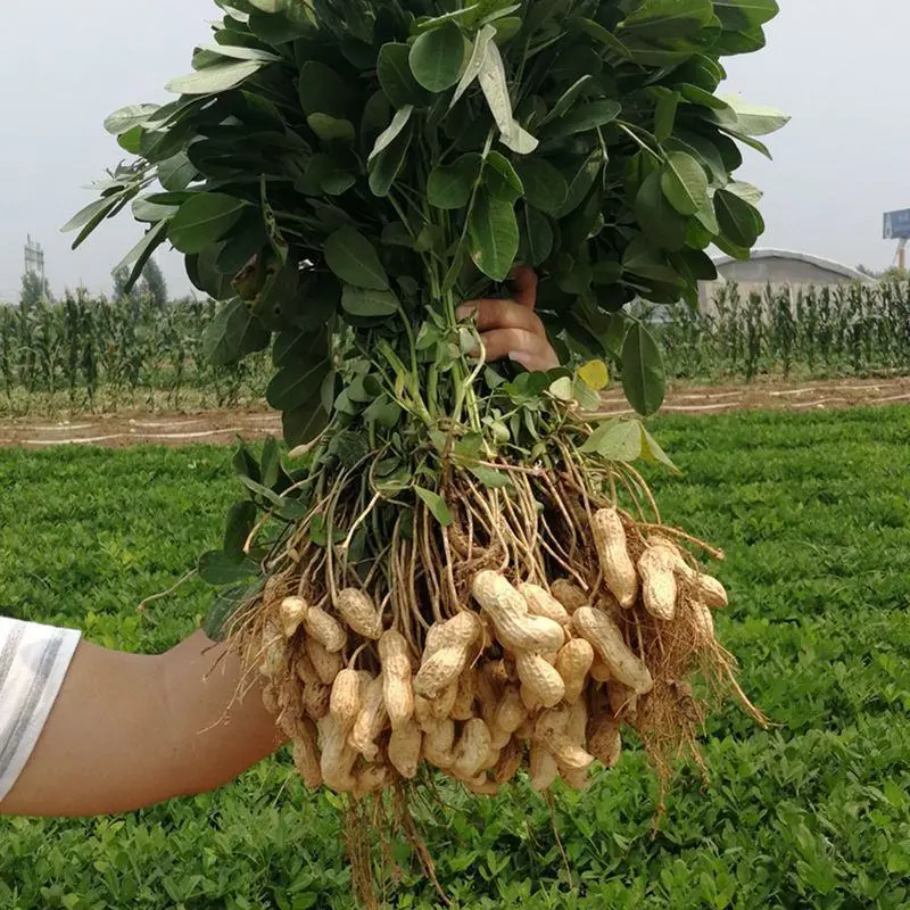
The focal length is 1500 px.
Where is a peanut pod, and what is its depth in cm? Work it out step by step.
Pixel: (614, 555)
Edge pixels: (602, 509), (628, 607)
Size in pixels = sqrt((628 - 602)^2 + (607 - 509)^2) = 101 px
True size ≈ 4.3 cm
Distance = focal length * true size / size in pixels = 1500 * 4.3 / 101 = 63.9 cm
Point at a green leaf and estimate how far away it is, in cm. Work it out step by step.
Pixel: (503, 102)
Edge pixels: (486, 46), (521, 154)
Size in pixels = sqrt((521 - 486)^2 + (154 - 46)^2) = 114 px
True size ≈ 4.7 cm
Distance = focal length * true size / size in pixels = 1500 * 4.7 / 114 = 61.8 cm
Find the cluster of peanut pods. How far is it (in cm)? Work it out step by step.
Pixel: (481, 676)
Edge pixels: (280, 724), (724, 604)
Size in pixels = sqrt((724 - 280)^2 + (724 - 604)^2) = 460 px
True size ≈ 18.9 cm
Distance = focal length * true size / size in pixels = 1500 * 18.9 / 460 = 61.6 cm
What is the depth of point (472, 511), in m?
0.644
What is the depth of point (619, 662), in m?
0.611
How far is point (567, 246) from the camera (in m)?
0.720
